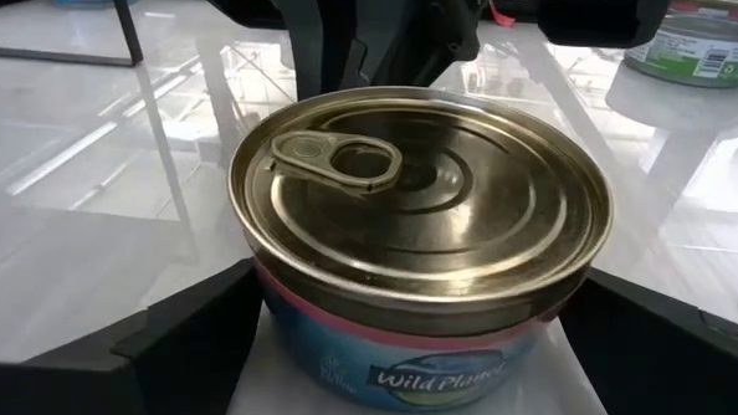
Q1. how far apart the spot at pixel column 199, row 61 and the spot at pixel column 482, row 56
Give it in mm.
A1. 210

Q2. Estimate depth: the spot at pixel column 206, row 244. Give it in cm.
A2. 13.5

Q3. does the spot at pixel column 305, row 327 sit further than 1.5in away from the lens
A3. yes

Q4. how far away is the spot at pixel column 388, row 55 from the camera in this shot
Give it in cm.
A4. 12.3

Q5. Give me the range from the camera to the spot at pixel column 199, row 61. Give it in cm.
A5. 27.7

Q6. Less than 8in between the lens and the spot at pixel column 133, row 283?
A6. yes

